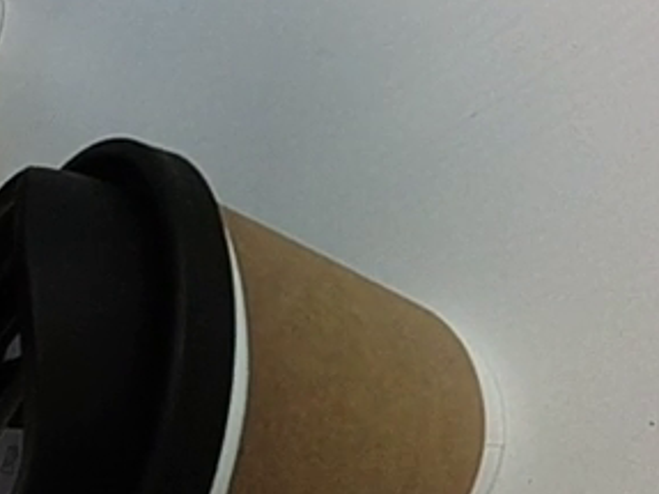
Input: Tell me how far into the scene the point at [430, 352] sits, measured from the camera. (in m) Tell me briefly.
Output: About 0.159 m.
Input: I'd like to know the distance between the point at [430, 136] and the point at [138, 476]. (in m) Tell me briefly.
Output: Straight line: 0.137 m.
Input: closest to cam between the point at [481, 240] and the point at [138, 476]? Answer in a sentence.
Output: The point at [138, 476] is closer.
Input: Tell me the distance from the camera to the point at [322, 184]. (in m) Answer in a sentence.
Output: It's roughly 0.236 m from the lens.
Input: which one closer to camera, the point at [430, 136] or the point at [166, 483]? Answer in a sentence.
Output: The point at [166, 483] is in front.
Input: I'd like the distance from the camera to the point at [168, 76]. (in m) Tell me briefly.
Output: 0.321 m.
